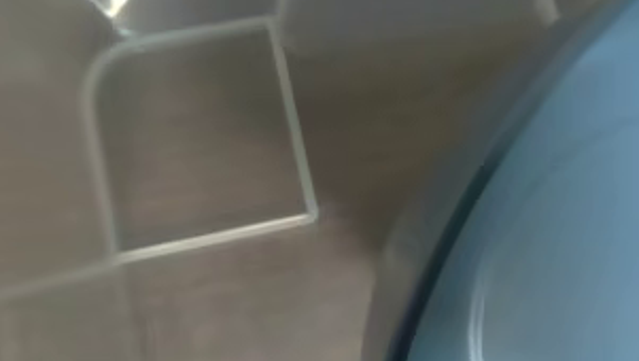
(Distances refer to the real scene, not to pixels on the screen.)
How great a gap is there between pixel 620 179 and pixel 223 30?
0.517 ft

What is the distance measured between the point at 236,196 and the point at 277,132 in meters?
0.027

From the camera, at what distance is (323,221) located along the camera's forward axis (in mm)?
245

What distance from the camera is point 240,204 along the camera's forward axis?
24.2 cm

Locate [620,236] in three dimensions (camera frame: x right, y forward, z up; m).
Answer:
(0.063, 0.140, -0.012)

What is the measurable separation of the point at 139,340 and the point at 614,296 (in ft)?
0.514

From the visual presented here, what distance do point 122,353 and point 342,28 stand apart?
5.34 inches

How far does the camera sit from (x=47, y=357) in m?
0.233

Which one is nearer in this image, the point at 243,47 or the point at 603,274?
the point at 603,274

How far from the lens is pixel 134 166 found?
0.794 feet

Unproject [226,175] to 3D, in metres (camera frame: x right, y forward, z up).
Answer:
(-0.032, 0.243, 0.002)

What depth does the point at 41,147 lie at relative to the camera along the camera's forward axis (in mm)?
243

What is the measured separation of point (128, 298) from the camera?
237 millimetres

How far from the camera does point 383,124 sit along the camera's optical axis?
252 mm

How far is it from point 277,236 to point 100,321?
65mm

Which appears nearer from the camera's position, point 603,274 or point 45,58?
point 603,274

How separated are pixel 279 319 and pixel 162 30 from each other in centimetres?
11.0

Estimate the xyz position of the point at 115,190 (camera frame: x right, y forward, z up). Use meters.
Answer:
(-0.070, 0.241, -0.003)

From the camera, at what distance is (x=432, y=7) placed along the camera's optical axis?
0.240m

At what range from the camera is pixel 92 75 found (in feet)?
0.813

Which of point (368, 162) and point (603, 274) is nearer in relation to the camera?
point (603, 274)
